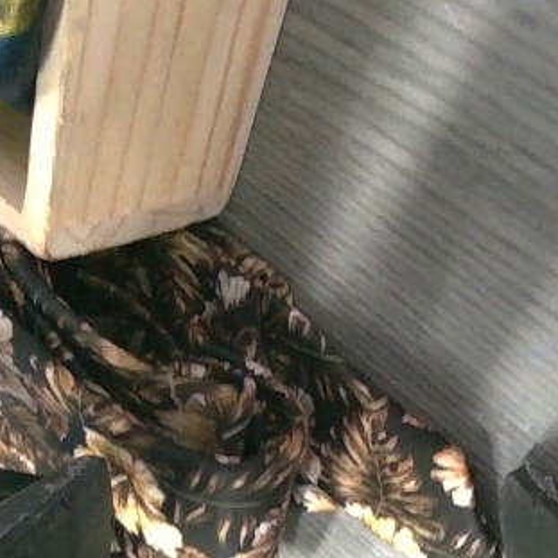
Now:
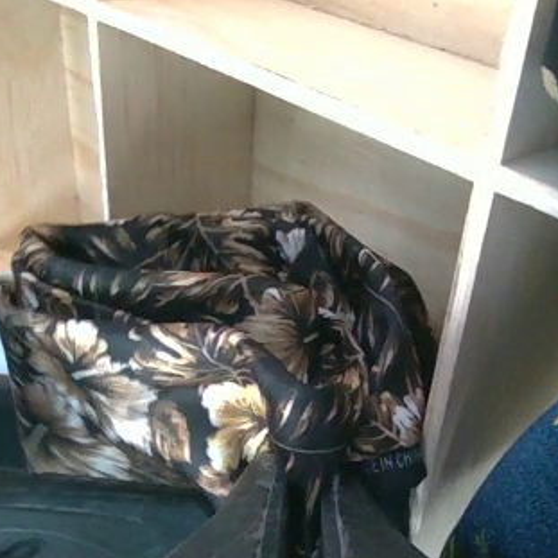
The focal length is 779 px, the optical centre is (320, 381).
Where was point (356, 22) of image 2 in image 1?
out of view
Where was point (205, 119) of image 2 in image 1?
out of view
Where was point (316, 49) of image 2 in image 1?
out of view
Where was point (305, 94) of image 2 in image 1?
out of view
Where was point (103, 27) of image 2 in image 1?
out of view
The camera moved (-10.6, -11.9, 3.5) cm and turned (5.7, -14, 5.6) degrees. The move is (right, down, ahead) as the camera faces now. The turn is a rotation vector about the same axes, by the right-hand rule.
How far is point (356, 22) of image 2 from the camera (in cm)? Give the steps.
Same point in image 1: out of view, so can't triangulate
Depth ≈ 16.1 cm
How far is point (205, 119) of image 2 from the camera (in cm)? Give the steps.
Same point in image 1: out of view, so can't triangulate
Depth ≈ 20.1 cm
